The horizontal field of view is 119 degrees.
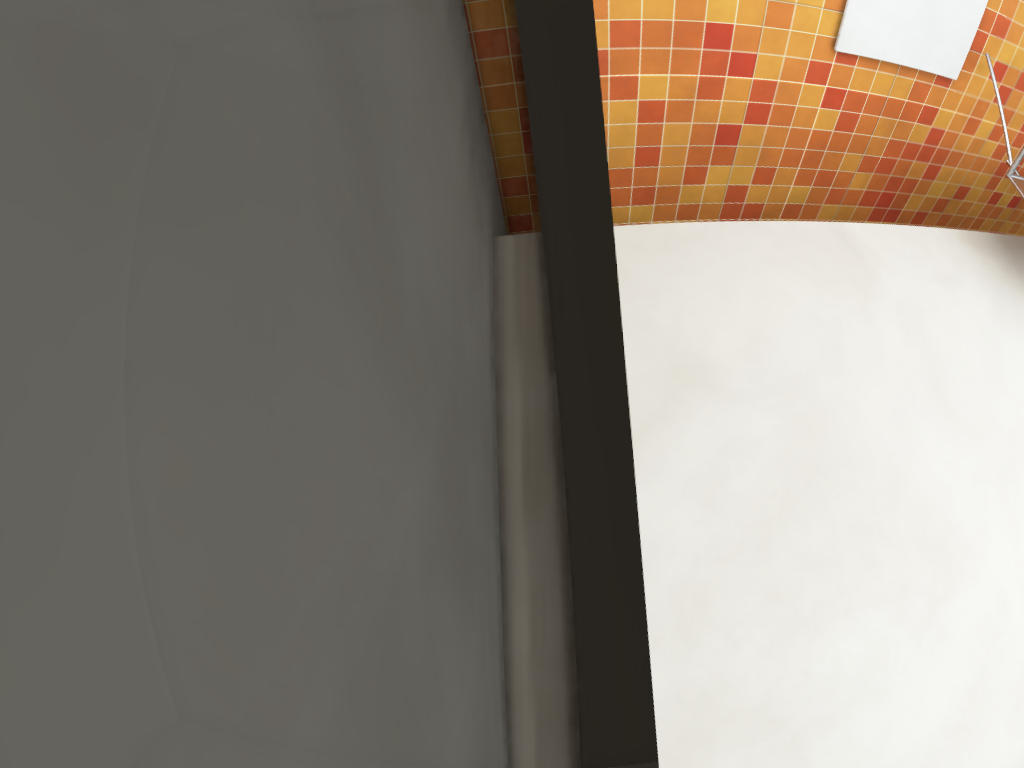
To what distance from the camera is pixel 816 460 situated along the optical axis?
88.6 cm

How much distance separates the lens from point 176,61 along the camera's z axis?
0.13 m

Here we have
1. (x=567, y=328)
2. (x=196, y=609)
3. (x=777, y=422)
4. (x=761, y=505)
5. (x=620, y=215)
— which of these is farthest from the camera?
(x=620, y=215)

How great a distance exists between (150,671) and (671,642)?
2.848ft

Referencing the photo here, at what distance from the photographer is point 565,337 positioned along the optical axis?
0.10m

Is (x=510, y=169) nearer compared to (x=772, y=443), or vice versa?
(x=772, y=443)

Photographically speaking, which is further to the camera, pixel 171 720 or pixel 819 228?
pixel 819 228

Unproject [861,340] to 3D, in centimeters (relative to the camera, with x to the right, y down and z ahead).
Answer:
(85.1, -10.6, 99.1)

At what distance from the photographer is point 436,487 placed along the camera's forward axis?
0.49 metres

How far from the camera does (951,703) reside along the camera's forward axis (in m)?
0.58

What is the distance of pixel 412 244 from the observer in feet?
1.54

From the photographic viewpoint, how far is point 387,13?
15.38 inches

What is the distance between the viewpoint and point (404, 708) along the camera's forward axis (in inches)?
12.10

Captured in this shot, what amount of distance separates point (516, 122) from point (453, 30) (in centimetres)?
55.3

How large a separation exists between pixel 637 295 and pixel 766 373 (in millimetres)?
348

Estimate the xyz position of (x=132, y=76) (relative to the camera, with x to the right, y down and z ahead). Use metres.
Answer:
(-0.127, -0.103, 0.108)

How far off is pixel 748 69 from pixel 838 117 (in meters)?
0.41

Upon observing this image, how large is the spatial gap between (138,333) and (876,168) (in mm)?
2127

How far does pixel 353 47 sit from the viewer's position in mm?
309

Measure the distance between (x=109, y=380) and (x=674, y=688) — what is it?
3.037 feet

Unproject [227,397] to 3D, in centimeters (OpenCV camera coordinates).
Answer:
(-11.2, 0.5, 17.3)

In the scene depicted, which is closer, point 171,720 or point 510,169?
point 171,720

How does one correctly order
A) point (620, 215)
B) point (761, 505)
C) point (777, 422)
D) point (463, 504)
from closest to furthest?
point (463, 504), point (761, 505), point (777, 422), point (620, 215)
